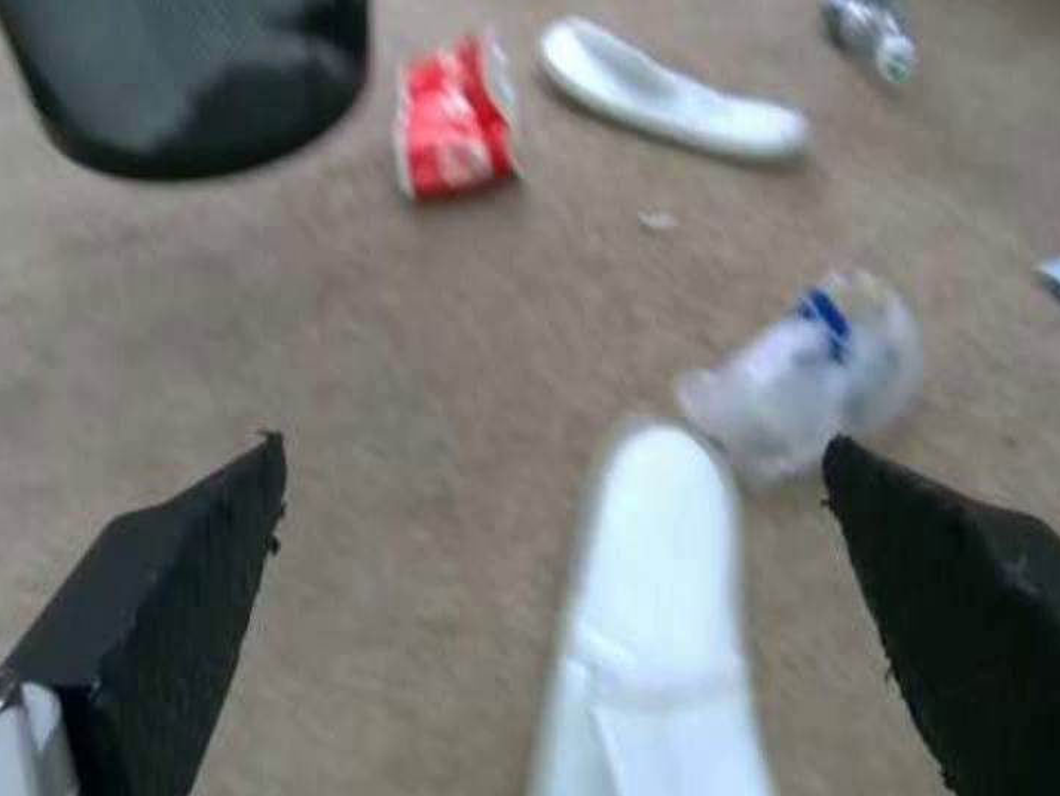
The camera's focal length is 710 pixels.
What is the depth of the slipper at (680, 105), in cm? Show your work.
Actual span: about 26.1 cm
Edge pixels: (541, 45), (795, 155)
Span in pixels = sqrt((795 - 541)^2 + (155 - 45)^2) = 277 px
Distance = focal length * actual span / span in pixels = 710 * 26.1 / 277 = 66.9 cm
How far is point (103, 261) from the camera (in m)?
0.529
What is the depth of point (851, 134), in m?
0.700
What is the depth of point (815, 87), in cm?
76.0
